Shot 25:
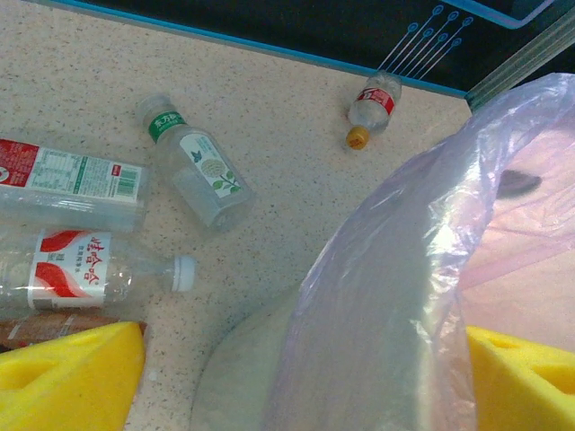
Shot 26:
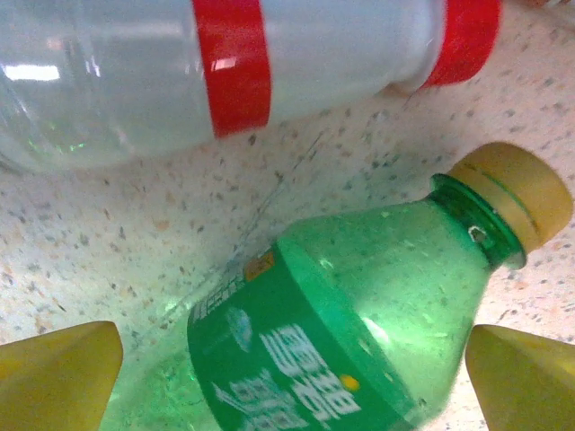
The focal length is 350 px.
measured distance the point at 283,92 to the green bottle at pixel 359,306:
51mm.
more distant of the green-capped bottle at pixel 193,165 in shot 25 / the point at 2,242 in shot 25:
The green-capped bottle at pixel 193,165 in shot 25.
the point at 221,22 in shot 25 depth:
509mm.
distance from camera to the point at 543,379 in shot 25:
62mm.
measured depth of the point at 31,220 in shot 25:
282mm.
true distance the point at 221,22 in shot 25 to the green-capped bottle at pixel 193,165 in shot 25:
290mm.
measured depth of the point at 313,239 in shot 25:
433mm.
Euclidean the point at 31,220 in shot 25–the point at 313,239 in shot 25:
285mm.
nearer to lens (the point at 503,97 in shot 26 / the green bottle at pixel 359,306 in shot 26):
The green bottle at pixel 359,306 in shot 26.
